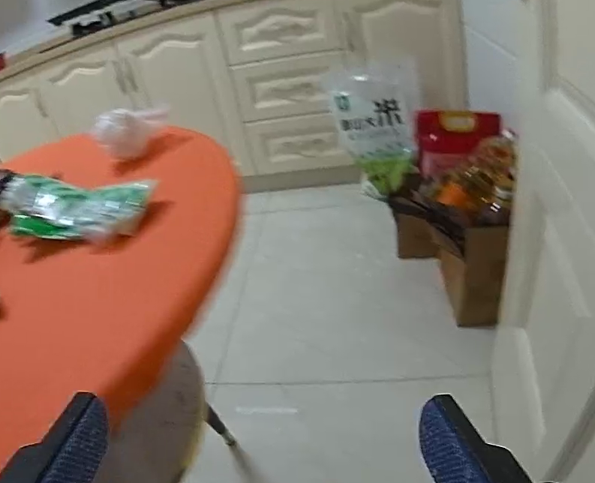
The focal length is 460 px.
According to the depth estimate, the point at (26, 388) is 20 cm from the camera.
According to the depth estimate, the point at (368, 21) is 140 cm from the camera.
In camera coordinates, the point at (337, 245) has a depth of 147 cm.
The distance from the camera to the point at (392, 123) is 150 cm.
